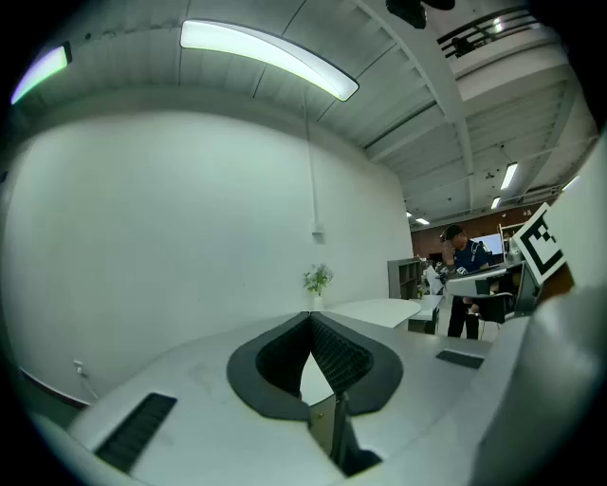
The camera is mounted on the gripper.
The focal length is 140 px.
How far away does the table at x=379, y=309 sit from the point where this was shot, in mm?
~783 mm
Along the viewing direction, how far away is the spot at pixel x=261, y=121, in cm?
~94.7 cm
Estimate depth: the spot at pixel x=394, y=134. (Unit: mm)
~1351 mm
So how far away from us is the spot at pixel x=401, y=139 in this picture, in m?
~1.283 m
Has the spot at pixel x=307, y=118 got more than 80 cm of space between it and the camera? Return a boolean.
True
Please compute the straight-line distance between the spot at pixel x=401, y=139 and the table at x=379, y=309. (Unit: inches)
~72.5 in
